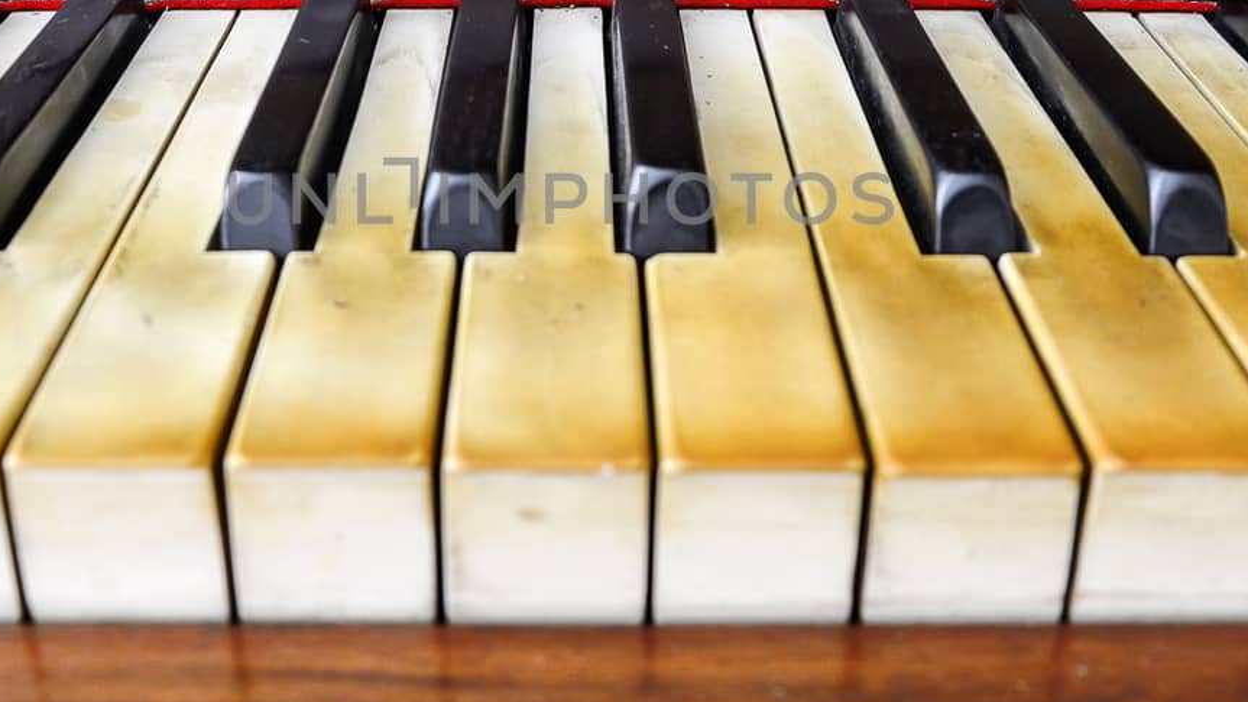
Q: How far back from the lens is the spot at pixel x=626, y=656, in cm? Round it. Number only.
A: 23
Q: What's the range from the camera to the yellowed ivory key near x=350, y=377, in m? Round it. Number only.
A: 0.23
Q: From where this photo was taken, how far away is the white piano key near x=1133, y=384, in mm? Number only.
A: 230
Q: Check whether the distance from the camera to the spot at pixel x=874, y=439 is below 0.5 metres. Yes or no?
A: yes
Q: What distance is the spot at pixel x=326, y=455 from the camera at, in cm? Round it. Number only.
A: 22
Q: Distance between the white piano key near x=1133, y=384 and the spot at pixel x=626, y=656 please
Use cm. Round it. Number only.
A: 8
